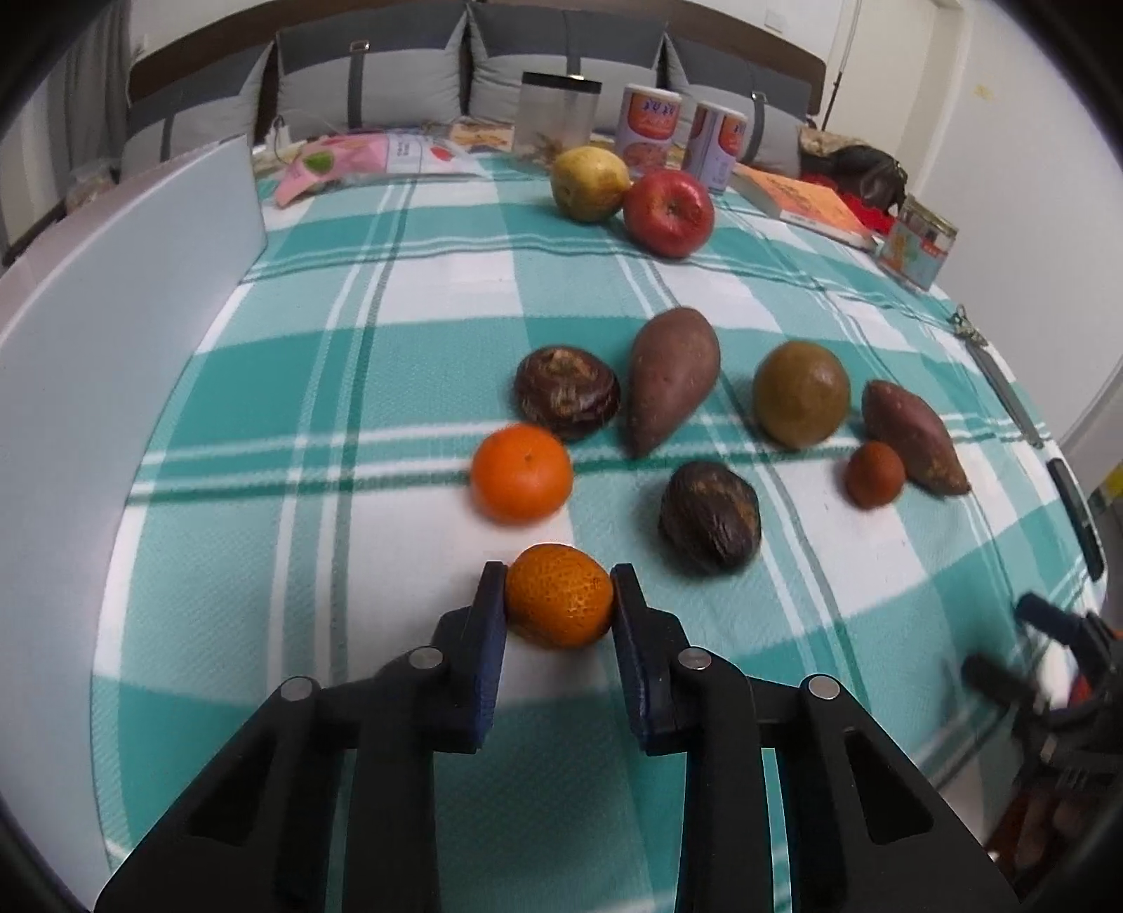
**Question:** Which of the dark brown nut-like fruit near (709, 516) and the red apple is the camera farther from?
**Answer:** red apple

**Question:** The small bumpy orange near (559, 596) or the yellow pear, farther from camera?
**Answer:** yellow pear

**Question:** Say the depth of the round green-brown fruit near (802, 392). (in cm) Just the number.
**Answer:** 16.0

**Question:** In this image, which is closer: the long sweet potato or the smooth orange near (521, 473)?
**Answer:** smooth orange

